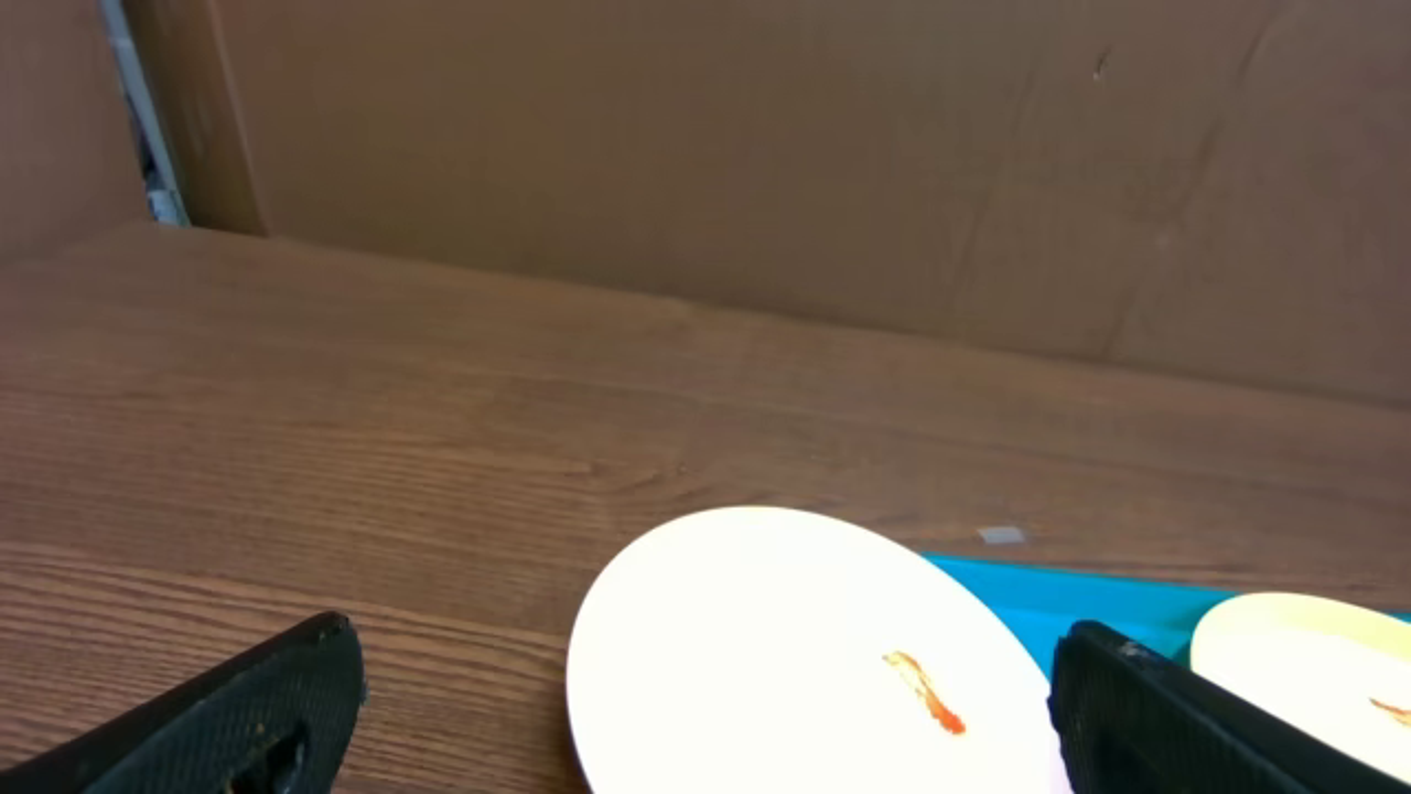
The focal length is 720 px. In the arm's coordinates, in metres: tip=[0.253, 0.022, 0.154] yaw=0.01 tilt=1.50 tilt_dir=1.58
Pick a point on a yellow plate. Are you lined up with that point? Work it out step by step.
Yellow plate: at (1306, 653)
Where the gripper would land if lowered straight down: below the picture
Gap right in the picture ≈ 0.307 m
Gap up in the picture ≈ 0.167 m
Picture right, in the arm's axes = (cos(yaw), sin(yaw)) = (cos(0.01), sin(0.01)) = (1.000, 0.010)
Picture up, in the arm's axes = (-sin(yaw), cos(yaw)) = (-0.010, 1.000)
Move = gap right * picture right + gap up * picture up = 0.307 * (1.000, 0.010) + 0.167 * (-0.010, 1.000) = (0.305, 0.170) m
Goal = tip + move = (0.253, 0.022) + (0.305, 0.170) = (0.558, 0.192) m
Distance to move = sqrt(0.305^2 + 0.170^2) = 0.349 m
Lined up (within 0.02 m)? 0.349 >= 0.02, so no
